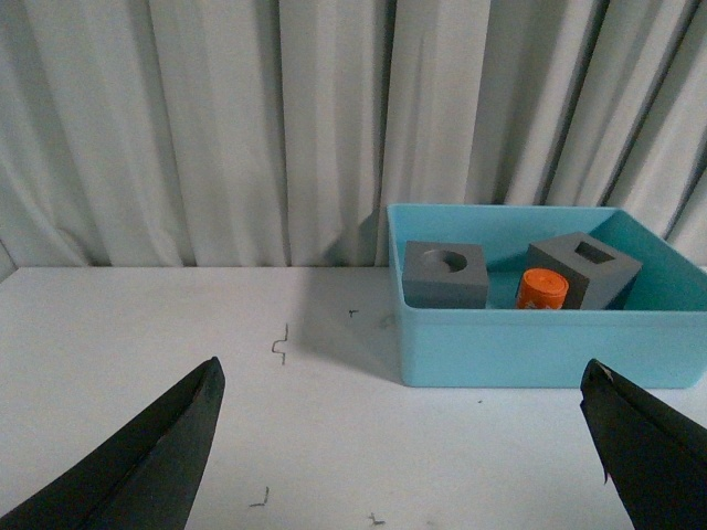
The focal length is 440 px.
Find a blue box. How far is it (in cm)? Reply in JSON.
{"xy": [530, 348], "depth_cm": 40.6}
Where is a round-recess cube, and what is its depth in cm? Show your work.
Location: (444, 277)
Edges: (402, 274), (486, 274)
Span in the image = 486 - 402 = 84 px
Physical span ≈ 8.7 cm
Depth = focal length · physical span / span in the image = 440 · 8.7 / 84 = 45.6 cm
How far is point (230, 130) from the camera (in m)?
0.509
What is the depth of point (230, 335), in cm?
50.7
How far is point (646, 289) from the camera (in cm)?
50.5
